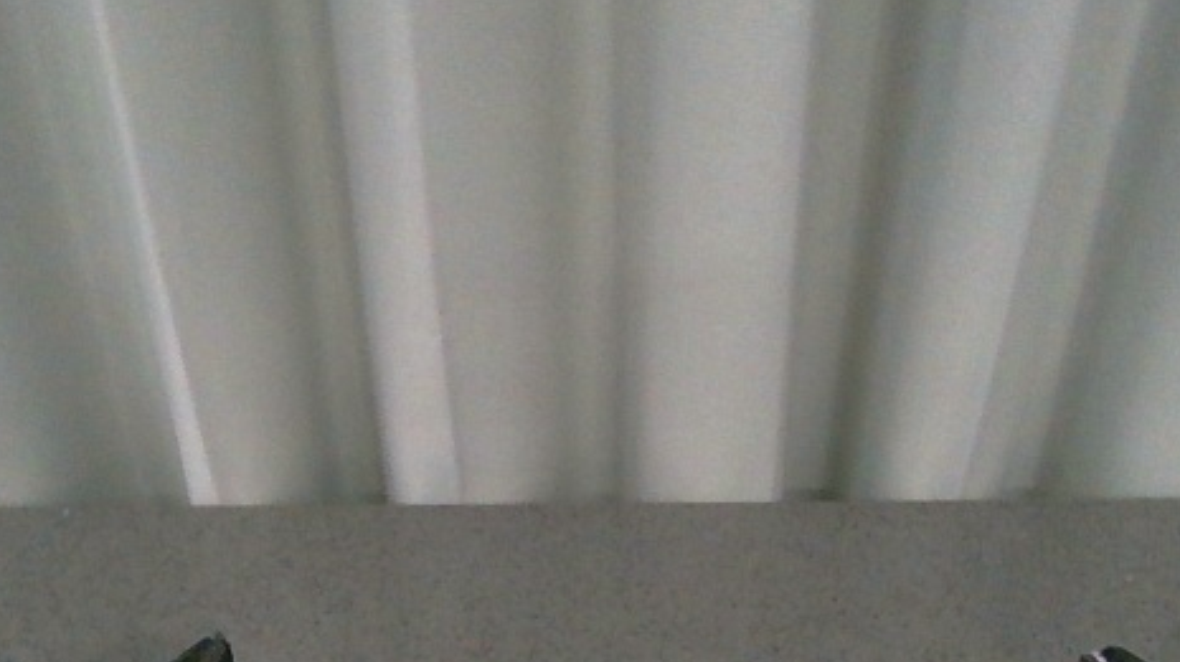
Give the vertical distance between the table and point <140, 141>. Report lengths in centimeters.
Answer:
Its height is 23.3 centimetres.
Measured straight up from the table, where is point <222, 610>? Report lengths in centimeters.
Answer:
It's 0.0 centimetres up.
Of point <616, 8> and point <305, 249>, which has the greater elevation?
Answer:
It's point <616, 8>.
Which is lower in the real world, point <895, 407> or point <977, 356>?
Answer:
Point <895, 407> is lower.
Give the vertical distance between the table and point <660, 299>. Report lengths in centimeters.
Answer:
Its height is 12.9 centimetres.
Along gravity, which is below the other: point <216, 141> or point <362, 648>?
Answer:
Point <362, 648> is lower.
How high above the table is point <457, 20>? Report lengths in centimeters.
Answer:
It's 28.6 centimetres up.
